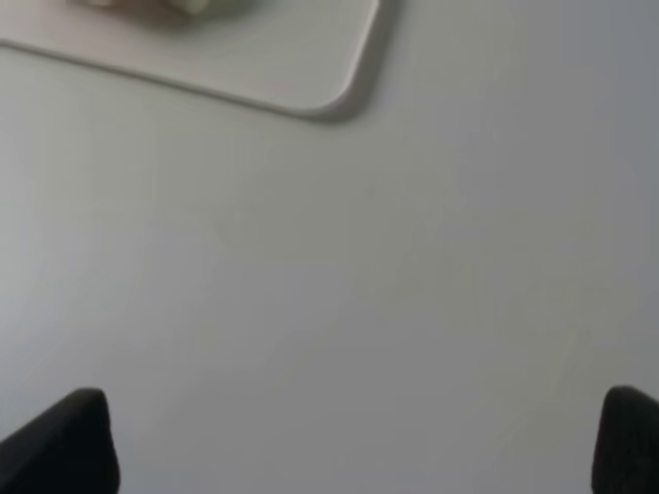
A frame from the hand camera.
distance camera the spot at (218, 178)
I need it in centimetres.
Approximately 43 centimetres.
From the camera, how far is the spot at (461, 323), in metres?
About 0.39 metres.
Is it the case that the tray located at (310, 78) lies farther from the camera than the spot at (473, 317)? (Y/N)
Y
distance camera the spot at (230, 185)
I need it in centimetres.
The depth is 43 centimetres.
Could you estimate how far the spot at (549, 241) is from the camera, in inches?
The spot at (549, 241) sits about 16 inches away.
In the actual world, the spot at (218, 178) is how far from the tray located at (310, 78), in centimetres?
roughly 10 centimetres
